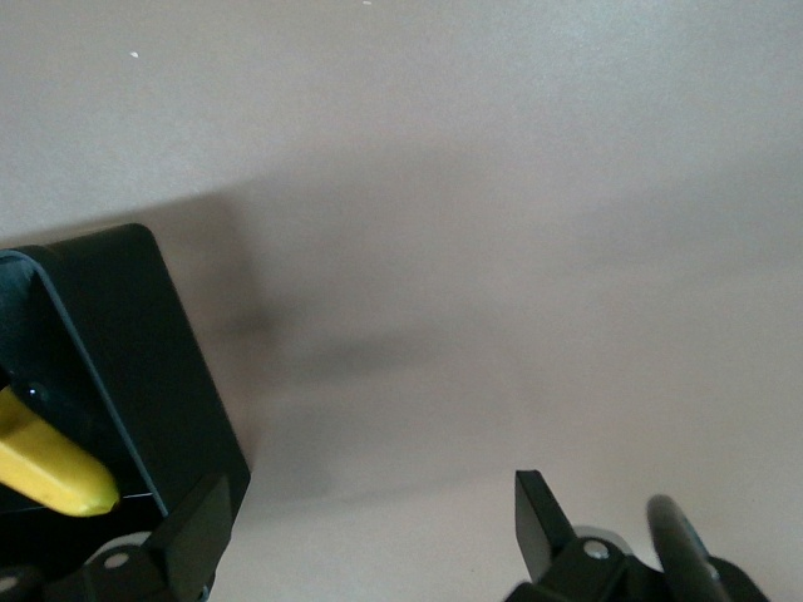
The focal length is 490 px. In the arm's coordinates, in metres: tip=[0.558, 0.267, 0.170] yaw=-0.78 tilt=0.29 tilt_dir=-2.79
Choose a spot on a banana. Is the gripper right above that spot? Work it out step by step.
Banana: at (43, 464)
Spot straight below the gripper: (417, 295)
Offset right in the picture ≈ -0.245 m
Offset up in the picture ≈ -0.101 m
Picture right, in the arm's axes = (cos(yaw), sin(yaw)) = (cos(-0.78), sin(-0.78)) = (0.711, -0.703)
Picture up, in the arm's axes = (-sin(yaw), cos(yaw)) = (0.703, 0.711)
Move = offset right * picture right + offset up * picture up = -0.245 * (0.711, -0.703) + (-0.101) * (0.703, 0.711) = (-0.245, 0.100) m
Target = tip + move = (0.558, 0.267) + (-0.245, 0.100) = (0.313, 0.367) m
Distance to move = sqrt((-0.245)^2 + 0.100^2) = 0.265 m
Lined up (within 0.02 m)? 0.265 >= 0.02, so no
